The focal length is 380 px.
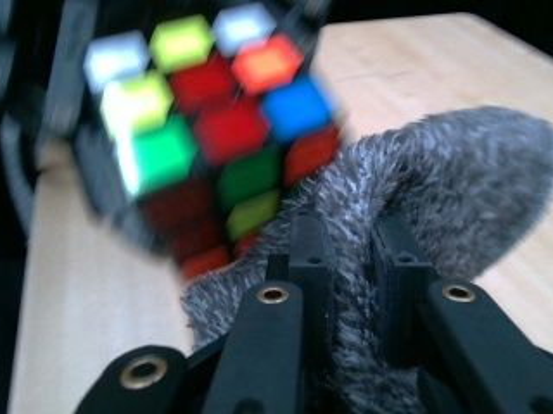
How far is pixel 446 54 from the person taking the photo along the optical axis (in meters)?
0.467

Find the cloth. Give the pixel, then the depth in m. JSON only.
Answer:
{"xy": [453, 181], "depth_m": 0.097}

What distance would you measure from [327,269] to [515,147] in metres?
0.068

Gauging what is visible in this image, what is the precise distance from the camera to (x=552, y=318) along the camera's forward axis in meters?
0.215

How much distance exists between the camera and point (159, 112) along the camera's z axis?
98 mm

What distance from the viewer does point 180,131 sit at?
0.095m

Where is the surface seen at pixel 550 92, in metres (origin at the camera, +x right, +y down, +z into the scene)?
(0.316, -0.133, 0.404)

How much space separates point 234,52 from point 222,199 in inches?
1.71

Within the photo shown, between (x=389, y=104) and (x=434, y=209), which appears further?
(x=389, y=104)

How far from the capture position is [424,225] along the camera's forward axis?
9.8 centimetres

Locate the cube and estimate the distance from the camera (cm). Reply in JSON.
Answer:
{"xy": [204, 130], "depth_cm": 9.5}

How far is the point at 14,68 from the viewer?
11.5 cm

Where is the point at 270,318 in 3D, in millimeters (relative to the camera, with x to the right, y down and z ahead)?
(-1, 19, 63)

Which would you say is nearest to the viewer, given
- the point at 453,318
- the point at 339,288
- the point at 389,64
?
the point at 453,318

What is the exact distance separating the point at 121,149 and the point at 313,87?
0.053 meters

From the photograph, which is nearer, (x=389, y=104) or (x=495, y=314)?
(x=495, y=314)

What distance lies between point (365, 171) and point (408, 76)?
1.263 feet

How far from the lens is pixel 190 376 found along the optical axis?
6.2 cm

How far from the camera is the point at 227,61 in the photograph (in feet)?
0.355
